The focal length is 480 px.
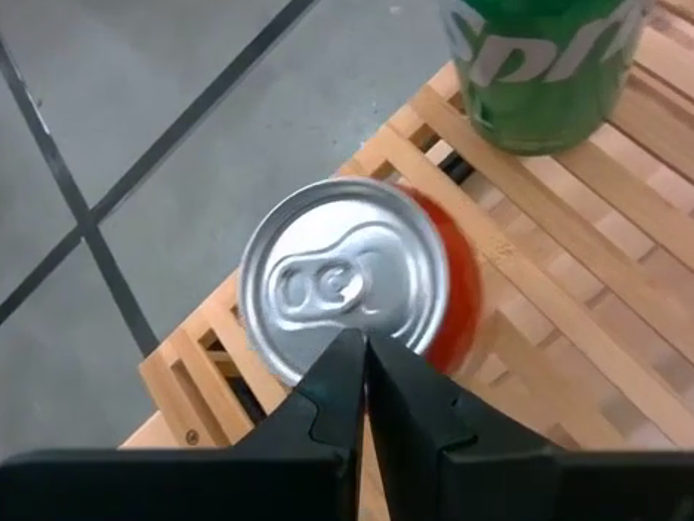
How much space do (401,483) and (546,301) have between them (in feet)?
0.53

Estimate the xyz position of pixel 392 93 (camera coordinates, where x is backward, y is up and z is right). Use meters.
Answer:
(-1.364, 0.469, 0.127)

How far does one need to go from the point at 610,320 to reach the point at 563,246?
37 mm

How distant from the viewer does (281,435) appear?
60 millimetres

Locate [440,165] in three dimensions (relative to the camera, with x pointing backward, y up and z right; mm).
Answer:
(-251, 49, 48)

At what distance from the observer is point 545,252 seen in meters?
0.22

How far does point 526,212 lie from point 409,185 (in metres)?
0.06

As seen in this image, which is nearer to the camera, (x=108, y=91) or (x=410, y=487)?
(x=410, y=487)

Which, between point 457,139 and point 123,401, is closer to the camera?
point 457,139

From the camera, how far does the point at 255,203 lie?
57.35 inches

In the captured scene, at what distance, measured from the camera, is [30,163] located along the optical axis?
72.97 inches

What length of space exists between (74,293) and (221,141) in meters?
0.76

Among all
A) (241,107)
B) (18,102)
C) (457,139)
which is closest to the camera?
(457,139)

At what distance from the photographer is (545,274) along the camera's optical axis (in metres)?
0.22

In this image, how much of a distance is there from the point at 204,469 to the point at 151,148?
179.1 centimetres

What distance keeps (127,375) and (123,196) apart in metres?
0.62

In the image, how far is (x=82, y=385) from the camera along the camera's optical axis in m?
1.56

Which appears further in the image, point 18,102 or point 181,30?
point 18,102

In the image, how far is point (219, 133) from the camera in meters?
1.55

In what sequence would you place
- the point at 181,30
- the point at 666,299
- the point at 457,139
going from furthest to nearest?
the point at 181,30 → the point at 457,139 → the point at 666,299

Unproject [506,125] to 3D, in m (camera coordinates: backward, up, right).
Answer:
(-0.196, 0.054, 0.064)

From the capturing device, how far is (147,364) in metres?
0.28

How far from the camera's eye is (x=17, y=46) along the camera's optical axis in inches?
79.51
